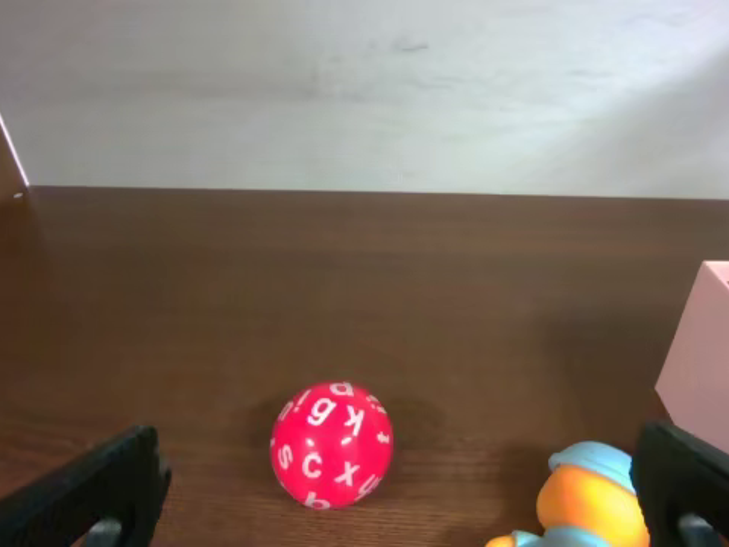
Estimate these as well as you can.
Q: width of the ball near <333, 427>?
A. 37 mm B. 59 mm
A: B
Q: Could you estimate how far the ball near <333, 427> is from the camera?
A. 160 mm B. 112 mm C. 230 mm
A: C
